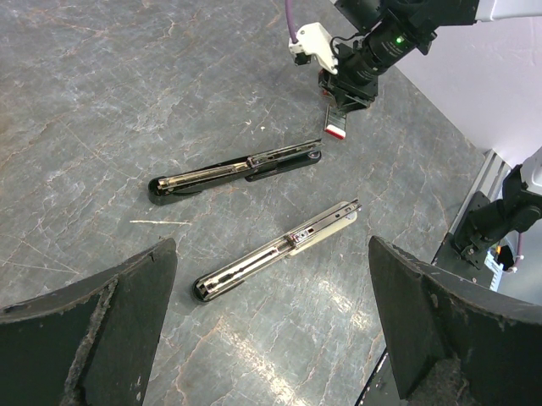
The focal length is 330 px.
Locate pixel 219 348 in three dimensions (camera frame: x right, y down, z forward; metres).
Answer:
(-0.060, 0.155, 0.354)

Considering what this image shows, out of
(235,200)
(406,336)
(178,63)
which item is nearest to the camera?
(406,336)

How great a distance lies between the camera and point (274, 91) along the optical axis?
23.11 inches

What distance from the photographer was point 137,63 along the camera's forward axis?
19.08 inches

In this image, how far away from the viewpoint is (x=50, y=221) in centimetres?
34.1

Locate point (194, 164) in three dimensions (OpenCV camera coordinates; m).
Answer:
(-0.110, -0.053, 0.446)

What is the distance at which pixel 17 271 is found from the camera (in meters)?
0.309

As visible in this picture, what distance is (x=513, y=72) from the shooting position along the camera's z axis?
73.1 centimetres

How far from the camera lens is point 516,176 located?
0.558 metres

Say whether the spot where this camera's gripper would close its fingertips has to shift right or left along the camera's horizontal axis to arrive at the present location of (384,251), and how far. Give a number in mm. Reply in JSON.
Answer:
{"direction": "right", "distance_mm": 44}

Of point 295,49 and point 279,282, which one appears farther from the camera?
point 295,49

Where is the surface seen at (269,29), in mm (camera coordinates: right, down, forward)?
(-13, -356, 672)

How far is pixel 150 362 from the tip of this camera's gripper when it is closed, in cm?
6.5

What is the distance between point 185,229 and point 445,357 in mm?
351

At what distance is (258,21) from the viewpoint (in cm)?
66.9

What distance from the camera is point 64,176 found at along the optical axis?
36.7 centimetres

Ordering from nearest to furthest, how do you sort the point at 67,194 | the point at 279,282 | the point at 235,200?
the point at 67,194, the point at 279,282, the point at 235,200

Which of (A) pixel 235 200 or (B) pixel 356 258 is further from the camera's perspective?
(B) pixel 356 258

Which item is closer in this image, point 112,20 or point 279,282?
point 279,282

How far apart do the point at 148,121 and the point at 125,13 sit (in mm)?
216

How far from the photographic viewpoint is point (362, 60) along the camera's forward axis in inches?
18.83

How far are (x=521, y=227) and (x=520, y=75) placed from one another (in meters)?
0.384

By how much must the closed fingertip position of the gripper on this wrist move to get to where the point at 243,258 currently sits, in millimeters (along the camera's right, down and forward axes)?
(-36, 45, 242)

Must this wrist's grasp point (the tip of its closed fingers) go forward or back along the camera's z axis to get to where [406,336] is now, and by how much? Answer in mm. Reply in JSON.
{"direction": "back", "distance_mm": 43}

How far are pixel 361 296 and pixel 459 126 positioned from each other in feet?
2.044

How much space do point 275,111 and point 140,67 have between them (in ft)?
0.719

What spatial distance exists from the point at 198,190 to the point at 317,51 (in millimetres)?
265
